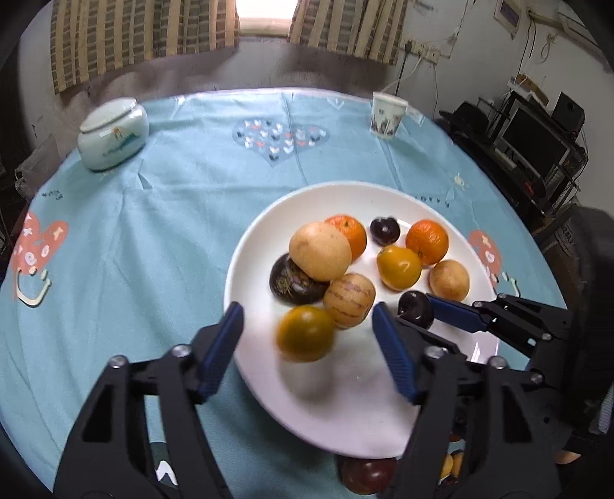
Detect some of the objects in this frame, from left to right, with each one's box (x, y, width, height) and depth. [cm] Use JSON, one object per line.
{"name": "white plate", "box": [224, 182, 274, 276], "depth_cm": 14.3}
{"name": "dark cherry", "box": [269, 253, 61, 52], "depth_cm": 17.1}
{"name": "yellow-green round fruit", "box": [276, 305, 59, 57], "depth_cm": 14.0}
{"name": "beige round fruit", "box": [289, 222, 63, 60], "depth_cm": 15.9}
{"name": "beige round fruit", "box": [323, 273, 53, 56], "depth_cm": 15.7}
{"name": "dark cherry", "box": [370, 216, 31, 30], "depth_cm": 22.6}
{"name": "white paper cup", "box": [370, 92, 39, 47], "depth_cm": 37.3}
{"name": "yellow-green round fruit", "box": [376, 245, 46, 46], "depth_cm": 18.9}
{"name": "dark cherry", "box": [397, 290, 37, 39], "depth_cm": 14.8}

